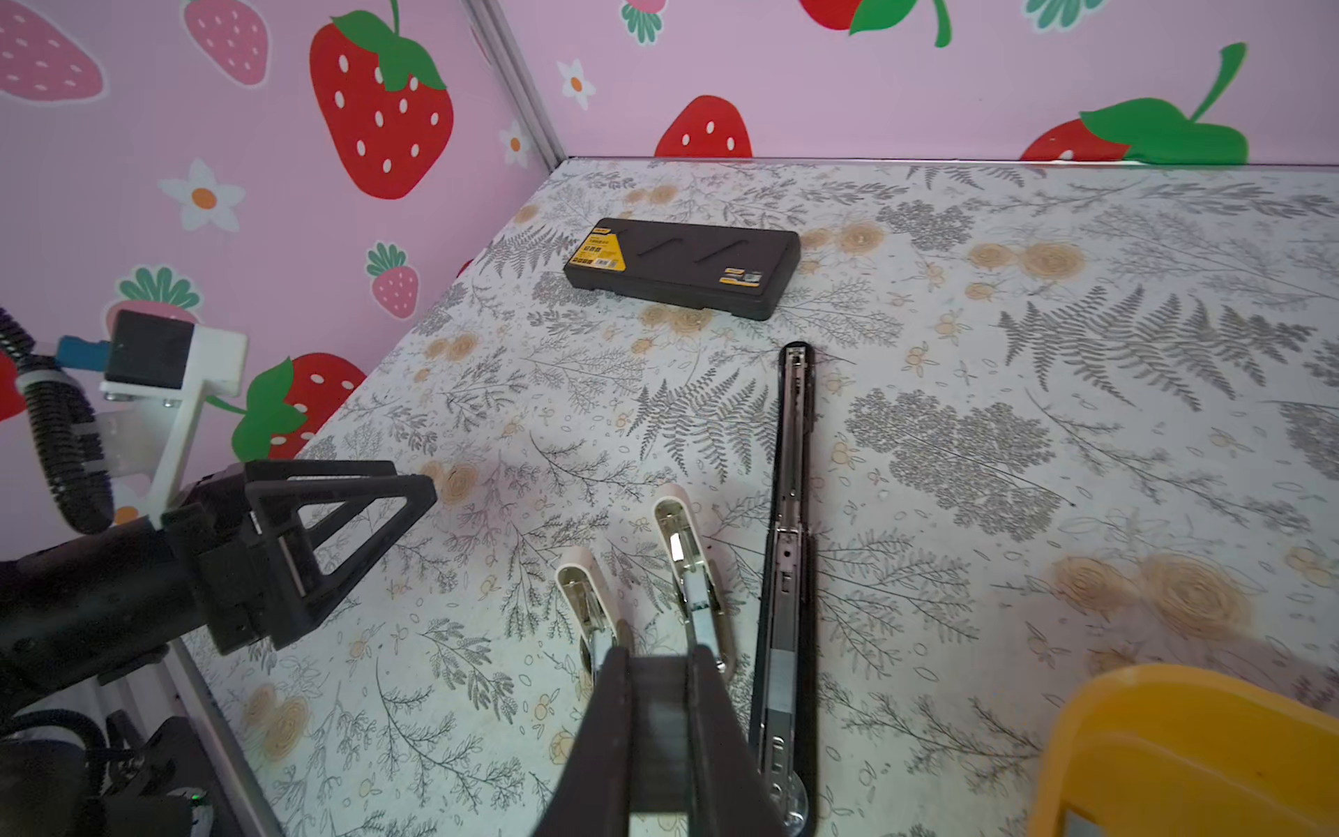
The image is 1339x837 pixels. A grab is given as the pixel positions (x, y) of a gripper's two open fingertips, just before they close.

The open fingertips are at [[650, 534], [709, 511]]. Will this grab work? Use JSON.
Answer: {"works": true}

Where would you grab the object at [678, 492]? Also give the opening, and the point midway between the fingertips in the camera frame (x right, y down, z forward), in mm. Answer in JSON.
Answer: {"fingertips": [[648, 536], [715, 520]], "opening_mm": 44, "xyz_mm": [13, 72, 296]}

